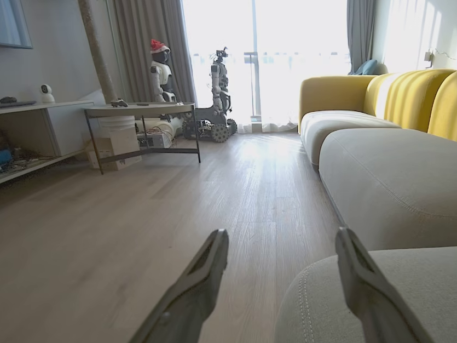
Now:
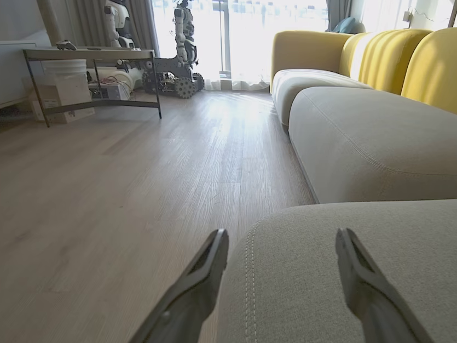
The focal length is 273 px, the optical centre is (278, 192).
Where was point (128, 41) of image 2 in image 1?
[170, 95]
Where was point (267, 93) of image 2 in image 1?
[295, 133]
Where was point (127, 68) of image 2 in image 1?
[169, 118]
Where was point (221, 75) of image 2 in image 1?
[253, 119]
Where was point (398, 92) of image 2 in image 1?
[424, 129]
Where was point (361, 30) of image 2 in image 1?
[383, 71]
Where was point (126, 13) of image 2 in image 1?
[168, 71]
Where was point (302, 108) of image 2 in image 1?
[332, 151]
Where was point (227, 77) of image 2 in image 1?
[258, 121]
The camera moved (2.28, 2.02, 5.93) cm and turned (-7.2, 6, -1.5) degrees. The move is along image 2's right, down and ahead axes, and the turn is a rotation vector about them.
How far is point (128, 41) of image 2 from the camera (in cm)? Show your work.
Match in image 1: (170, 95)
Lens distortion: small
With the camera's turn undone = (170, 95) rotated by (7.2, -6, 1.5) degrees = (131, 45)
Parallax in y = 45 - 41 = 4 px, too small to triangulate
Estimated depth ~ 285.1 cm
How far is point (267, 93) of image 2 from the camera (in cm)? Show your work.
Match in image 1: (295, 133)
Lens distortion: small
With the camera's turn undone = (295, 133) rotated by (7.2, -6, 1.5) degrees = (268, 96)
Parallax in y = 96 - 93 = 3 px, too small to triangulate
Estimated depth ~ 349.3 cm
